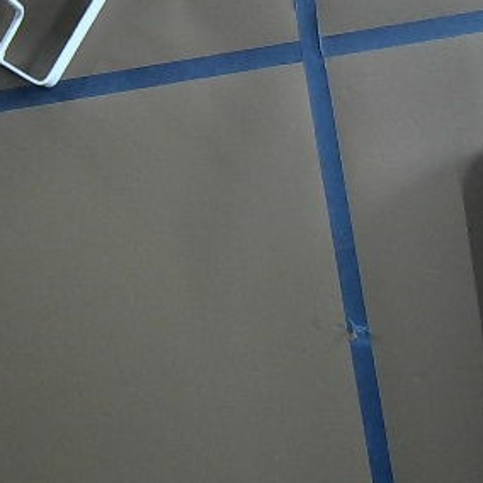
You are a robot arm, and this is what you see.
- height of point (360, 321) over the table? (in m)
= 0.000
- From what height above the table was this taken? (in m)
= 0.368
